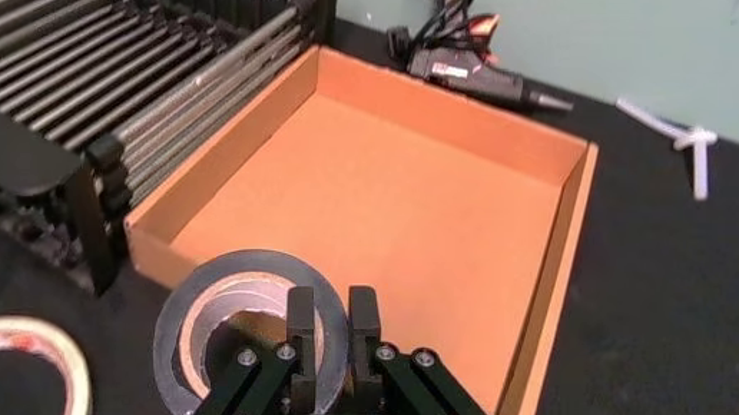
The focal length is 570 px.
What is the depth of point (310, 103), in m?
0.423
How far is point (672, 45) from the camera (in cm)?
40.1
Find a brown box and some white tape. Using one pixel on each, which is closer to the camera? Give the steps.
Brown box: pixel (420, 193), depth ≈ 35.9 cm
White tape: pixel (23, 334), depth ≈ 26.3 cm
Compare the depths: 26.3 < 35.9
Closer to the camera: white tape
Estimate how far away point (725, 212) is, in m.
0.362
